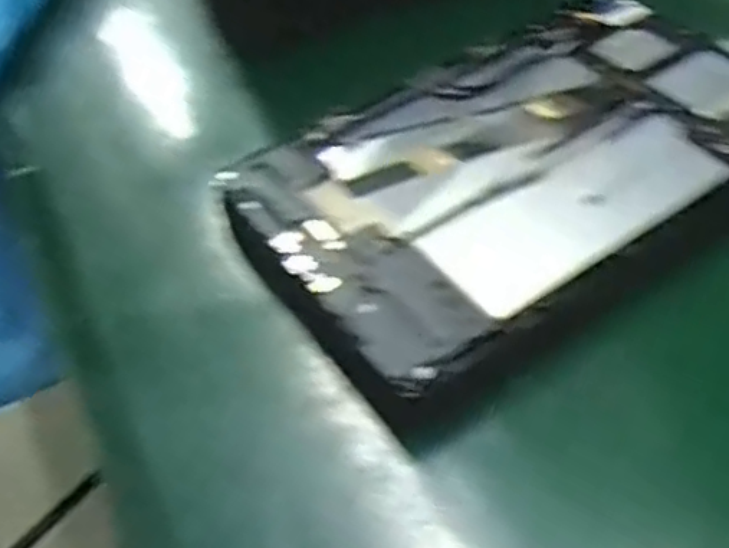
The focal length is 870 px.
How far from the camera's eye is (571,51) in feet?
1.402

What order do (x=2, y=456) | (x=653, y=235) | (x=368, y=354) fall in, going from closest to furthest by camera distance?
(x=368, y=354), (x=653, y=235), (x=2, y=456)

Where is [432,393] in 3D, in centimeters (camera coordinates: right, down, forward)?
(2.4, 4.2, 30.7)

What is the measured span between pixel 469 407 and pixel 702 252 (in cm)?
12.4

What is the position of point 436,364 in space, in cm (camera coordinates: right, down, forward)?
(2.5, 3.2, 30.6)

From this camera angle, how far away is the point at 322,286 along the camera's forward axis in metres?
0.335

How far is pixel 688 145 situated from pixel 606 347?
0.096 m

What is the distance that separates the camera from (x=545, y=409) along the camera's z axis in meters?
0.352

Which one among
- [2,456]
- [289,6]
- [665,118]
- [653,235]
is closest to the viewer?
[653,235]

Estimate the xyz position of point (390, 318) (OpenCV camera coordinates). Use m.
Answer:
(0.010, 0.016, 0.318)

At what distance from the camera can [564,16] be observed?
1.474 ft

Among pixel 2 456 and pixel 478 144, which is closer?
pixel 478 144

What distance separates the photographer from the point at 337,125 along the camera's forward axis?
40.3cm

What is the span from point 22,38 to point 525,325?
376mm

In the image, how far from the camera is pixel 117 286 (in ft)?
1.364

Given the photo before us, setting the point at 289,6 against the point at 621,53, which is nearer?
the point at 621,53

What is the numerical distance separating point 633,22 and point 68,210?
29.6 cm

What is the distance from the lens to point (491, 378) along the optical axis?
12.71 inches

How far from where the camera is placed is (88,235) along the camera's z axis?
0.407 m

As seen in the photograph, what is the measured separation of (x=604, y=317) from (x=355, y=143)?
13.8 centimetres

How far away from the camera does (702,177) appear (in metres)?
0.354

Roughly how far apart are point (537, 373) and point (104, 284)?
202 millimetres

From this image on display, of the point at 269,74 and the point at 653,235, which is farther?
the point at 269,74
